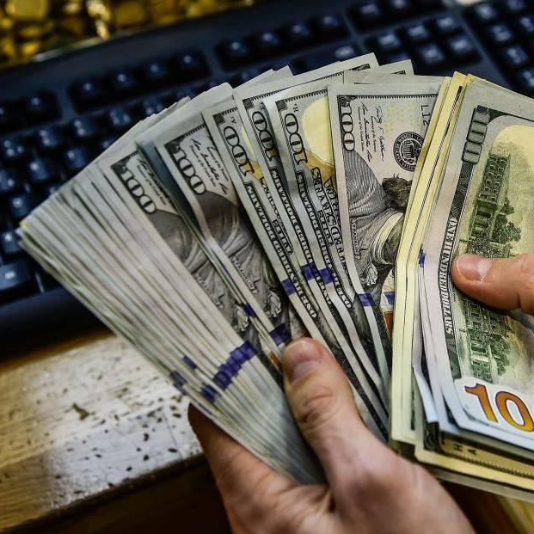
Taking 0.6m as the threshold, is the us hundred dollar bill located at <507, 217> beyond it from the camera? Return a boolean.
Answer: false
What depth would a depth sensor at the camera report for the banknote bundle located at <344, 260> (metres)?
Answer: 0.420
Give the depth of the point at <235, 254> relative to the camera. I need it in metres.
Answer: 0.406
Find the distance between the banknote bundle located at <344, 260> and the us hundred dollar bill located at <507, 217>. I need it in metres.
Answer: 0.080
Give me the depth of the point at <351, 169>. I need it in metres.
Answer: 0.426
